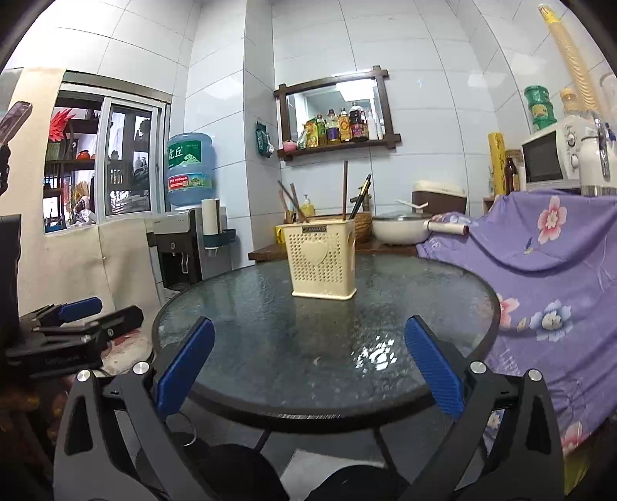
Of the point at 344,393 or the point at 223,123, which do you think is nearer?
the point at 344,393

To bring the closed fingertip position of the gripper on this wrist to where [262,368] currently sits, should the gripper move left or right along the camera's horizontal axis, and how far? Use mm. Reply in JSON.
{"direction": "left", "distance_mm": 58}

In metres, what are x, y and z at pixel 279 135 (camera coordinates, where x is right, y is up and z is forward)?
(-0.198, 0.775, 1.488)

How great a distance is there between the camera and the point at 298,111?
142.5cm

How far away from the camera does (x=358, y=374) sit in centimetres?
24.0

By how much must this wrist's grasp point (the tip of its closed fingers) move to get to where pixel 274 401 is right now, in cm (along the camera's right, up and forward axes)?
(-3.6, -12.0, 7.6)

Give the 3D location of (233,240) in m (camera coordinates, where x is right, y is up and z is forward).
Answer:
(-0.386, 0.045, 1.176)

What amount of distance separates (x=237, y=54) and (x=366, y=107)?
0.893 metres

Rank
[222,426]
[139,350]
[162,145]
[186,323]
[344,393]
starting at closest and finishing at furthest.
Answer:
[344,393] < [186,323] < [139,350] < [222,426] < [162,145]

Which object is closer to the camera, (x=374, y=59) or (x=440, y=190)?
(x=440, y=190)

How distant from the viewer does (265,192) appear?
1.341 m

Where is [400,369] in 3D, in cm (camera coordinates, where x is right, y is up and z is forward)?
(10.6, -13.9, 23.4)

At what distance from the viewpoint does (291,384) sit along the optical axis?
0.234 meters

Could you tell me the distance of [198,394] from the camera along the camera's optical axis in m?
0.207

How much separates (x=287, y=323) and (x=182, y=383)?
1.060 feet

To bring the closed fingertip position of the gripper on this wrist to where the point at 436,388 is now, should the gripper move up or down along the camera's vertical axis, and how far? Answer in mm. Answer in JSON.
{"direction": "down", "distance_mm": 21}

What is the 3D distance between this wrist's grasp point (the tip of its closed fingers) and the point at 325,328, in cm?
25.1

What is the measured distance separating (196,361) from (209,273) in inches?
44.09

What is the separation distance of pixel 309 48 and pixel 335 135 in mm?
818

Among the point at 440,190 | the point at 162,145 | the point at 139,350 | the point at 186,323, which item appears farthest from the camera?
the point at 162,145

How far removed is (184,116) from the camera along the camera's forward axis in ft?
4.155

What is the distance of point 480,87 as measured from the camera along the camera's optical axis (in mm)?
952

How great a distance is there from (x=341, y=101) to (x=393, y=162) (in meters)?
0.524

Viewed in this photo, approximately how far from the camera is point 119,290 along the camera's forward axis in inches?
35.00

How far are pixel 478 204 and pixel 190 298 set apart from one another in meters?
1.502

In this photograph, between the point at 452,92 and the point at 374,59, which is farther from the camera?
the point at 374,59

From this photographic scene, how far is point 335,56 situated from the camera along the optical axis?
1.243 meters
